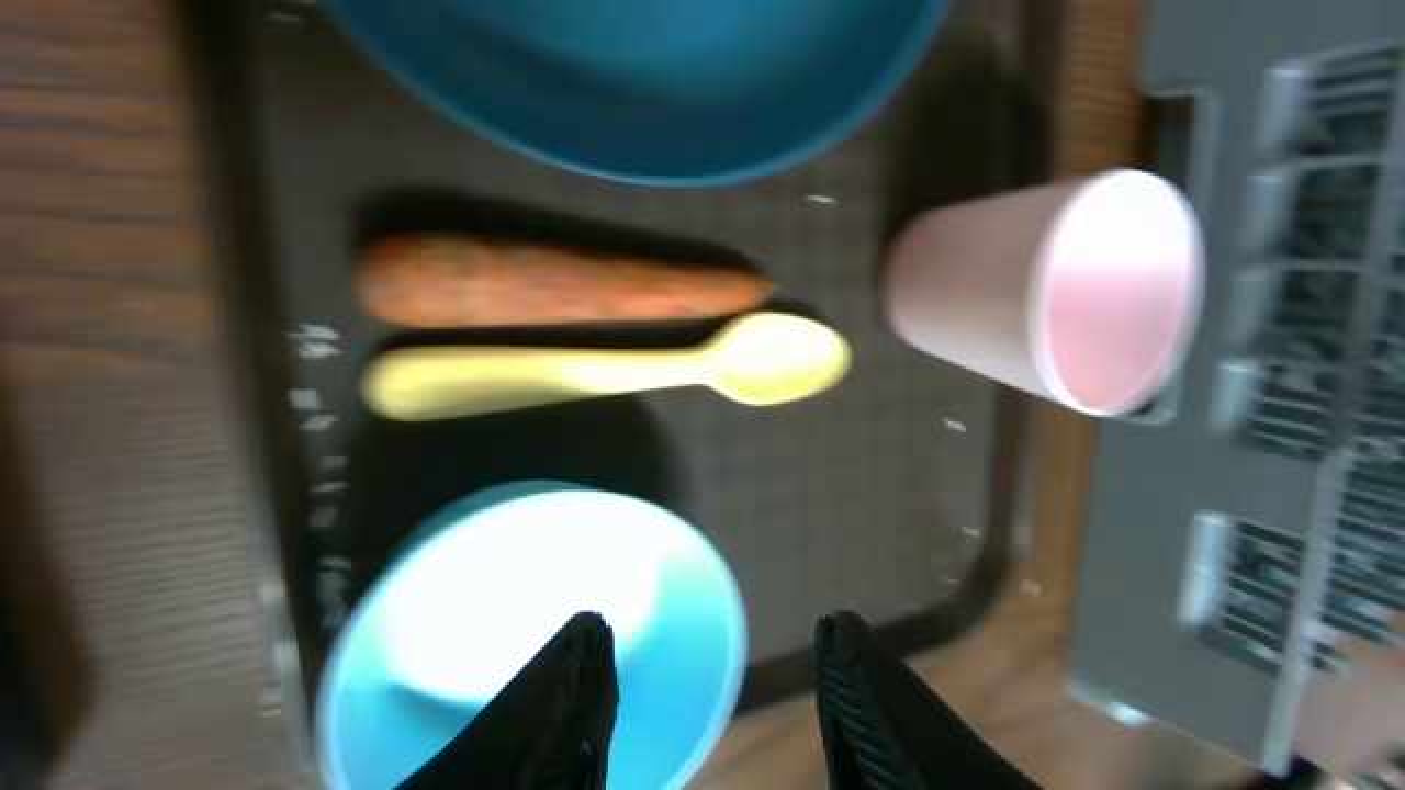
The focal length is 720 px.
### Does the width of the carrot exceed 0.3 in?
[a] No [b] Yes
b

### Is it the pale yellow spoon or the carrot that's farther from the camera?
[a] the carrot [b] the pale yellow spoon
b

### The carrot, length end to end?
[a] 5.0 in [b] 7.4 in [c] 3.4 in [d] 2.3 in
a

